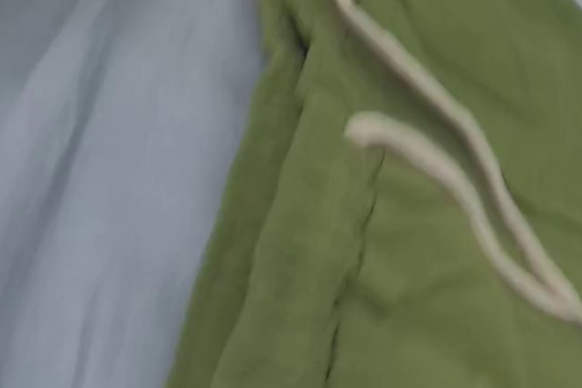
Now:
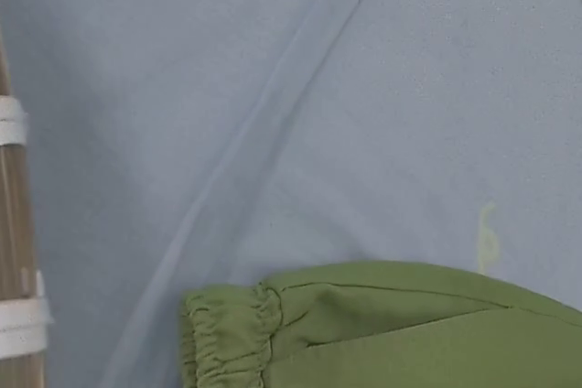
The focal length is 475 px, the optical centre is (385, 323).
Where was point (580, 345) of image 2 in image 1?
[565, 1]
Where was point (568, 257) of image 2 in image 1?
out of view
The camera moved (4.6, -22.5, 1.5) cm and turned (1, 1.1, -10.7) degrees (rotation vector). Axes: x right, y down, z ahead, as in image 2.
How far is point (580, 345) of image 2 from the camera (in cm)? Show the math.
Match in image 1: (565, 1)
Lens distortion: too large to triangulate
Depth by eye: about 29.7 cm
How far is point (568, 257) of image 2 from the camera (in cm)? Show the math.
Match in image 1: out of view, so can't triangulate
Depth by eye: about 33.2 cm
